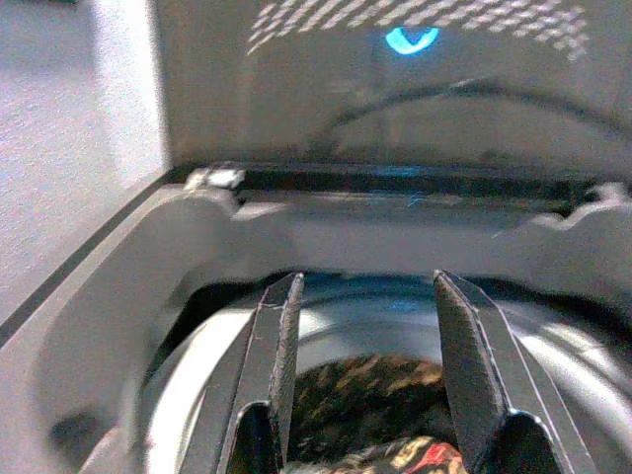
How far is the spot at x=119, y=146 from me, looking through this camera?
506 mm.
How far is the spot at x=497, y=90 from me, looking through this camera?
325 mm.
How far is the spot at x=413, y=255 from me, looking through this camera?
361 mm.
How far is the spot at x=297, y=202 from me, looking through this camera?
336 mm.
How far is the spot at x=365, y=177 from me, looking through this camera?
337 mm.
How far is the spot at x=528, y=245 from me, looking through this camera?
346 mm.
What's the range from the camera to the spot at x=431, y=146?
349 mm.
